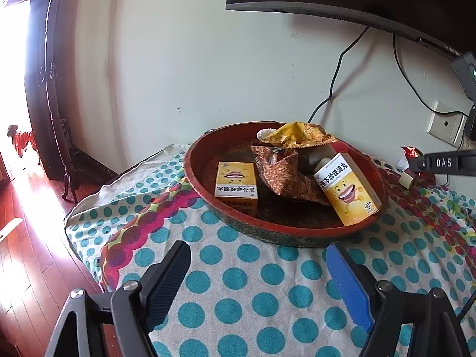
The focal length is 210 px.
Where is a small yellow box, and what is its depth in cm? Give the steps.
Pixel: (236, 189)
Opposite edges: (215, 187), (256, 189)
Apparent size = sqrt((256 - 215)**2 + (189 - 187)**2) = 41 px
Actual size ~ 5.1 cm
Depth = focal length * actual size / apparent size = 210 * 5.1 / 41 = 26.1 cm
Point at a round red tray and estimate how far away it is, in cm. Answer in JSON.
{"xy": [316, 218], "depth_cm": 26.8}
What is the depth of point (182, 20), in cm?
47.2
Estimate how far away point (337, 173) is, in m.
0.24
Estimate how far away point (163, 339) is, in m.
0.13
